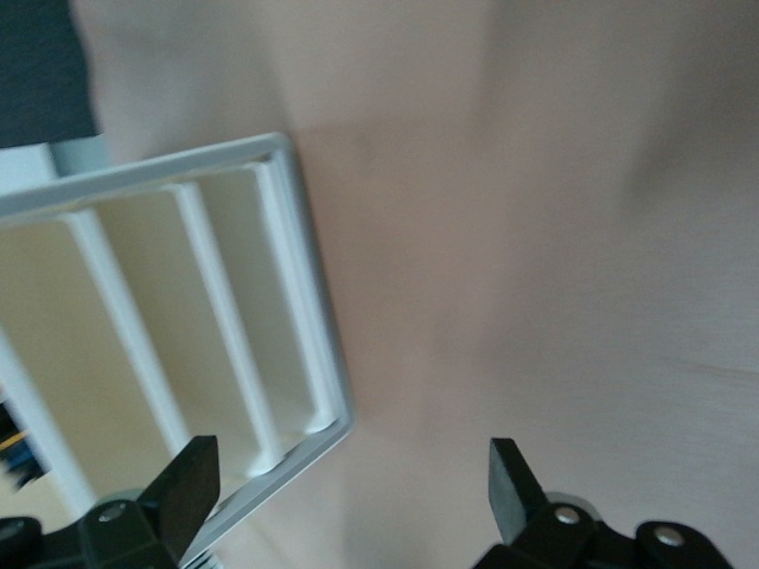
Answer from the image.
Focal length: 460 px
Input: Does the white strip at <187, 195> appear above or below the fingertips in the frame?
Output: above
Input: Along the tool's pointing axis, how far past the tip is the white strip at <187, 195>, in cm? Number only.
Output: 16.2
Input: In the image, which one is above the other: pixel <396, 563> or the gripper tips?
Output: the gripper tips
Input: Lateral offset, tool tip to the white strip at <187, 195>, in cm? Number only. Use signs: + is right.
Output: -12.5
